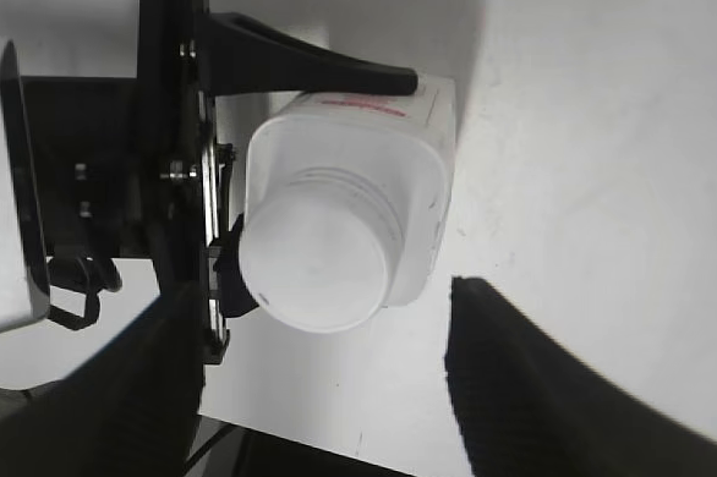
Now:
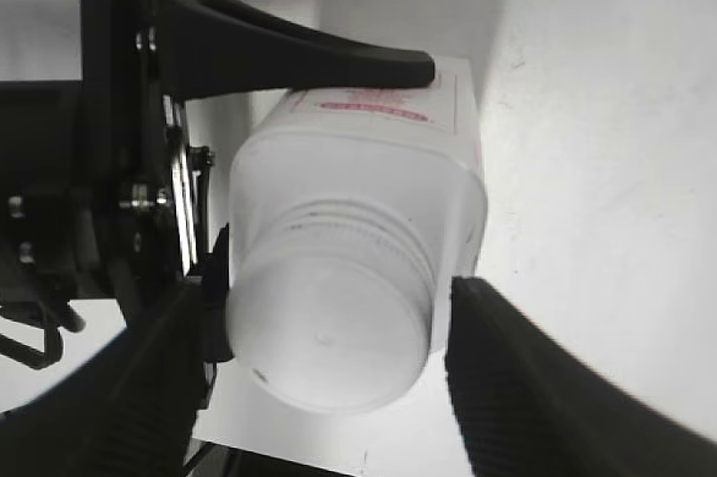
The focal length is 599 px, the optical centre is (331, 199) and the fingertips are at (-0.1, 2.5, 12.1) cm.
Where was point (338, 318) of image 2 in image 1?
[324, 250]
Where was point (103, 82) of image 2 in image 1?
[153, 81]
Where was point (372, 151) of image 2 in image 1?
[357, 133]
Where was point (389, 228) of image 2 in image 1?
[366, 188]
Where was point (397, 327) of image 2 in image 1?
[368, 261]
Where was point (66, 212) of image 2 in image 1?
[119, 176]
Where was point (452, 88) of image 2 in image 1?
[432, 97]
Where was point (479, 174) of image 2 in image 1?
[443, 157]
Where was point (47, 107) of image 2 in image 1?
[107, 97]
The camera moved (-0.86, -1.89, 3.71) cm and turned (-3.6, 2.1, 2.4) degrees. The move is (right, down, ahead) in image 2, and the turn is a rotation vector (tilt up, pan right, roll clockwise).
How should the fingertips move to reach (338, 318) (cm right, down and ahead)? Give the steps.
Same point in image 1: (324, 250)
Lens distortion: small
With the camera's turn undone = (324, 250) rotated by (3.6, -2.1, -2.4) degrees = (303, 213)
Parallax in y = 213 - 318 = -105 px
Pixels from centre = 213 - 199 = 14 px
Depth = (focal length * move down - pixels from centre * move ahead) / parallax = (599 * (-1.89) - 14 * 3.71) / (-105) = (-1132.11 - 51.94) / (-105) = -1184.05 / (-105) = 11.3 cm
Right of the camera = (x - centre x) * depth / focal length = (338 - 331) * 11.3 / 599 = 0.1 cm
Down from the camera = (y - centre y) * depth / focal length = (318 - 199) * 11.3 / 599 = 2.2 cm
From the fingertips = (right, down, depth) - fingertips = (0.1, 2.2, 11.3) - (-0.1, 2.5, 12.1) = (0.2, -0.3, -0.8) cm
Would closing now pinch that exact spot? yes
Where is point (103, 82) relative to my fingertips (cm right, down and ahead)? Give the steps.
Same point in image 1: (153, 81)
Lens distortion: small
With the camera's turn undone = (153, 81) rotated by (3.6, -2.1, -2.4) degrees = (120, 48)
Parallax in y = 48 - 82 = -34 px
Pixels from centre = 48 - 199 = -151 px
Depth = (focal length * move down - pixels from centre * move ahead) / parallax = (599 * (-1.89) - (-151) * 3.71) / (-34) = (-1132.11 - (-560.21)) / (-34) = -571.9 / (-34) = 16.8 cm
Right of the camera = (x - centre x) * depth / focal length = (103 - 331) * 16.8 / 599 = -6.4 cm
Down from the camera = (y - centre y) * depth / focal length = (82 - 199) * 16.8 / 599 = -3.3 cm
From the fingertips = (right, down, depth) - fingertips = (-6.4, -3.3, 16.8) - (-0.1, 2.5, 12.1) = (-6.3, -5.8, 4.7) cm
Would closing now pinch that exact spot? no
